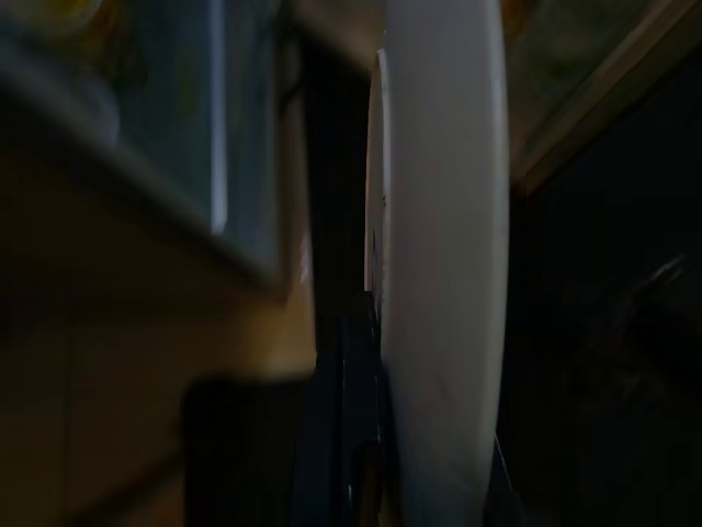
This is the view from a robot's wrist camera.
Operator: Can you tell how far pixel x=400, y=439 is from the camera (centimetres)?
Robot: 7.0 centimetres
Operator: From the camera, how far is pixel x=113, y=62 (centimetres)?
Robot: 39.0 centimetres
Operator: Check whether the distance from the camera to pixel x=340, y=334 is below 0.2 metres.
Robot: Yes
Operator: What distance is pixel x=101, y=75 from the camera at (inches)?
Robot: 15.1 inches
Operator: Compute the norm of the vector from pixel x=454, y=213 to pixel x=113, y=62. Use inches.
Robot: 17.1 inches
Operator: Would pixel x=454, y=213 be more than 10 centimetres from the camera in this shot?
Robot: No
